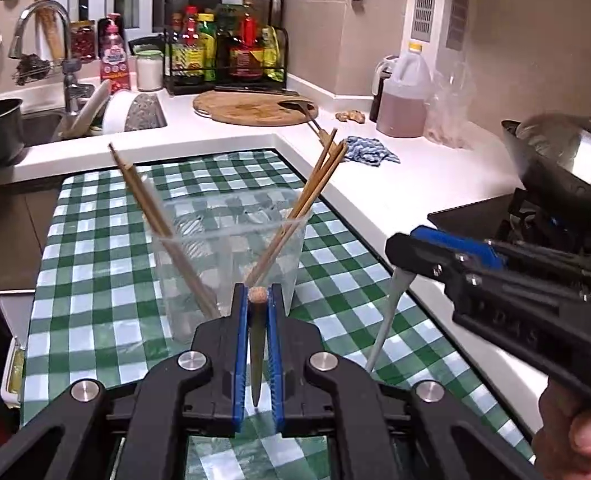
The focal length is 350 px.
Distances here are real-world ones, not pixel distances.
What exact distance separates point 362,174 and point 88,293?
503 millimetres

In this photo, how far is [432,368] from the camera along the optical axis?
364mm

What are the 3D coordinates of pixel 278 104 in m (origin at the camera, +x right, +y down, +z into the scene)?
(-0.042, -0.369, 0.889)

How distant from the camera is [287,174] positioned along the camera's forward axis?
0.71 m

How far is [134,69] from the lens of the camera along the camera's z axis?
100.4cm

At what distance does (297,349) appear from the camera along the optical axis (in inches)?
3.54

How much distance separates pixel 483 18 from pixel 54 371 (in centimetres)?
119.2

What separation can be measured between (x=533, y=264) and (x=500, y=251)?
22 millimetres

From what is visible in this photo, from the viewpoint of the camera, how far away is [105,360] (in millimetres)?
315

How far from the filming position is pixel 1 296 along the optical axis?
645 mm

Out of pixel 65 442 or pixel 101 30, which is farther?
pixel 101 30

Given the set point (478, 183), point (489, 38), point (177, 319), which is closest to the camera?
point (177, 319)

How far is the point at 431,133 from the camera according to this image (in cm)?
85.0

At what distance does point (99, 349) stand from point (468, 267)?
14.29 inches

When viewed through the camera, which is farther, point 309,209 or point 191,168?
point 191,168

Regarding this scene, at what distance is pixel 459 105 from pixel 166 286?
80.1cm

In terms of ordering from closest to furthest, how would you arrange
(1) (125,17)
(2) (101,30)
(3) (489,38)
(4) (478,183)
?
(4) (478,183)
(3) (489,38)
(2) (101,30)
(1) (125,17)

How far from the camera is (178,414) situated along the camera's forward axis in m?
0.06

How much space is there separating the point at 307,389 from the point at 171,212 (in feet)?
0.83

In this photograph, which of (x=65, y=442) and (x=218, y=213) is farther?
(x=218, y=213)

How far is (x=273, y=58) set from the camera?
1045 mm

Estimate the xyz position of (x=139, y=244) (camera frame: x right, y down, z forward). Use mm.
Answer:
(-231, 10, 476)

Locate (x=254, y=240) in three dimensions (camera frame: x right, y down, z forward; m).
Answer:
(-0.037, 0.000, 0.308)
